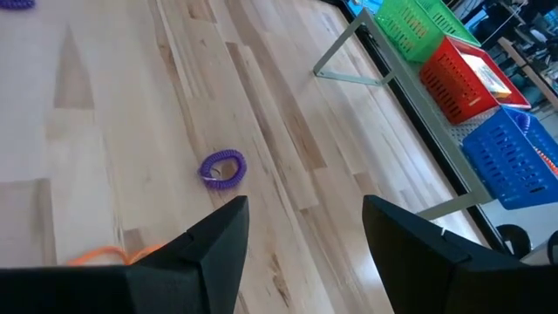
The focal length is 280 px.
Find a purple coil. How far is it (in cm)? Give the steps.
Position in the image: (215, 183)
Edge pixels: (215, 152), (232, 187)
Span in the image = √((232 − 215)² + (187 − 152)²) = 39 px
Real span ≈ 4.2 cm
Distance from the camera = focal length × real span ÷ span in the image = 280 × 4.2 ÷ 39 = 30.2 cm
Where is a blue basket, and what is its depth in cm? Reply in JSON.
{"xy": [520, 180], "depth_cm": 28.6}
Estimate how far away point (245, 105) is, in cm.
38.2
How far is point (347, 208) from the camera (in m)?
0.39
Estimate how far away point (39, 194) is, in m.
0.21
